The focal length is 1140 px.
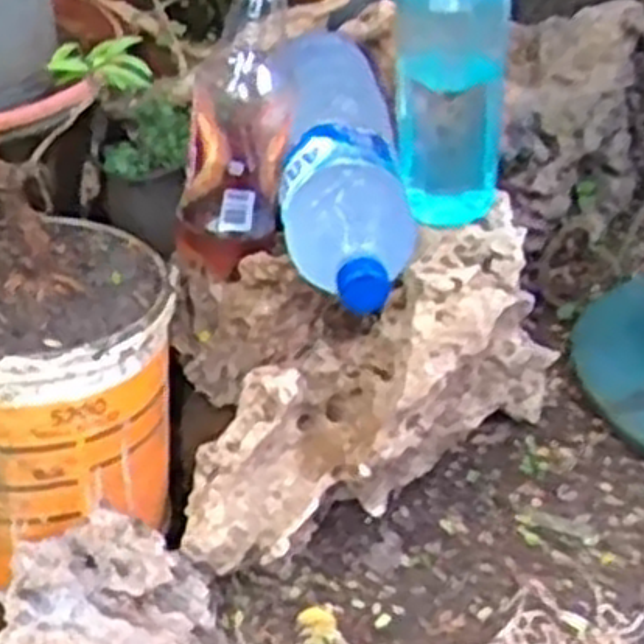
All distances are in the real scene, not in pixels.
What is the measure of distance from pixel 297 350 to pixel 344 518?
0.552ft

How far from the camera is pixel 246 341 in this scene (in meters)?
0.78

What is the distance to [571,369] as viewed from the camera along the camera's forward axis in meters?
1.03

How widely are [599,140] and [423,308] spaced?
47.9 cm

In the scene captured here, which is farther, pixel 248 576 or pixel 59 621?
pixel 248 576

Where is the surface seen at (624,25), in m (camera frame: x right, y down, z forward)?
(0.284, -0.280, 1.089)

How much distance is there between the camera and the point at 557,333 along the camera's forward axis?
3.615 feet

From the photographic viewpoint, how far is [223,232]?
77.1 cm

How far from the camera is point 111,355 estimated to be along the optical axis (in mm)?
654

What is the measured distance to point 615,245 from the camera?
3.956 feet

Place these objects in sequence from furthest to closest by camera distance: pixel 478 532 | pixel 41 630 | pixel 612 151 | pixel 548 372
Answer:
pixel 612 151
pixel 548 372
pixel 478 532
pixel 41 630

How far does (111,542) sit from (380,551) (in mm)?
253

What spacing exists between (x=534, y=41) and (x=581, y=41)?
45 millimetres

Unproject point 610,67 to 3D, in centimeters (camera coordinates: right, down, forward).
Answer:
(27.3, -24.1, 109.5)

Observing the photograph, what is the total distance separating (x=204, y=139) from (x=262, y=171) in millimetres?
47

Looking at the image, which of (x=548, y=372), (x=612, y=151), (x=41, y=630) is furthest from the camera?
(x=612, y=151)

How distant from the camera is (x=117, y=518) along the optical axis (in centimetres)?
66.3

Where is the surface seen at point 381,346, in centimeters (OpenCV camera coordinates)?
(4.0, 1.6, 77.2)

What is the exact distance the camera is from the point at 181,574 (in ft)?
2.29

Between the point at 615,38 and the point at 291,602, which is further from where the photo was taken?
the point at 615,38

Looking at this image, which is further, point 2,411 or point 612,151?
point 612,151

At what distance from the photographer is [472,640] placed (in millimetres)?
800

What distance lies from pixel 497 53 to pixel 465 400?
27.0cm
